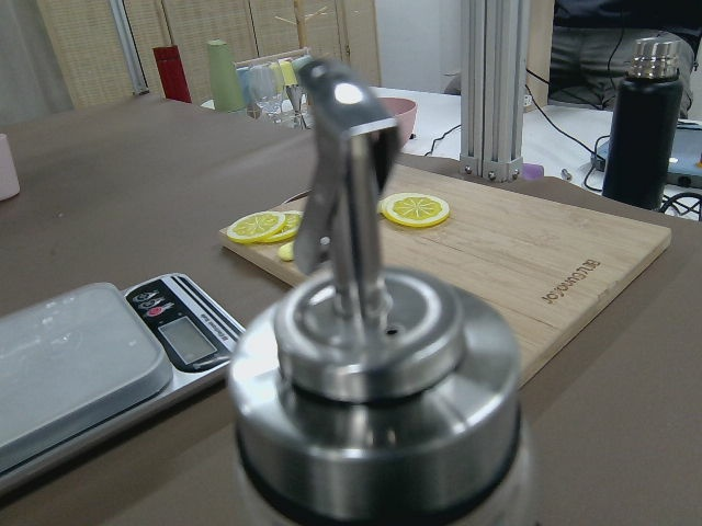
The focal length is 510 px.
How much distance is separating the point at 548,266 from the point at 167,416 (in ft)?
0.926

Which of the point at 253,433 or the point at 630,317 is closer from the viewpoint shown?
the point at 253,433

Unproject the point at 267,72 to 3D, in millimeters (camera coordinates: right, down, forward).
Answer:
(-197, -436, 1172)

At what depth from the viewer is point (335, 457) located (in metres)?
0.089

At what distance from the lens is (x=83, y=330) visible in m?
0.332

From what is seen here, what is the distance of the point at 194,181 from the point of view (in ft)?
2.279

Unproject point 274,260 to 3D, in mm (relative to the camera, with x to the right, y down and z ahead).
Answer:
(-66, -1, 432)

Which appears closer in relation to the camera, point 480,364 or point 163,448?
point 480,364

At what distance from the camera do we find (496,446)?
0.318 feet

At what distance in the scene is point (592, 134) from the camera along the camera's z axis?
3.309 feet

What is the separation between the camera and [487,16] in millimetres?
491

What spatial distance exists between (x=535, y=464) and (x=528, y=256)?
0.181m

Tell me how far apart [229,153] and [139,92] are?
0.766 metres

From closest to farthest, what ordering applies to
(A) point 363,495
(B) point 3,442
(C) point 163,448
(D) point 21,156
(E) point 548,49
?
(A) point 363,495 < (B) point 3,442 < (C) point 163,448 < (D) point 21,156 < (E) point 548,49

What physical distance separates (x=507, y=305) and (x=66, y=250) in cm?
45.8

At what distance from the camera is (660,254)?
40.5 cm

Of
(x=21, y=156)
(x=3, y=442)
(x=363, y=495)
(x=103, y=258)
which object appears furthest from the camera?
(x=21, y=156)

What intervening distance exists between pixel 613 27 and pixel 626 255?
46.24 inches

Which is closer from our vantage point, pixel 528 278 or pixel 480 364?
pixel 480 364

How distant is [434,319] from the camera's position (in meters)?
0.098

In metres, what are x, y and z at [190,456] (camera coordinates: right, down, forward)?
(-0.089, 0.108, 0.280)

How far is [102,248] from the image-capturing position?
53.7cm

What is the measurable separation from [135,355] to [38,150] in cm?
84.5
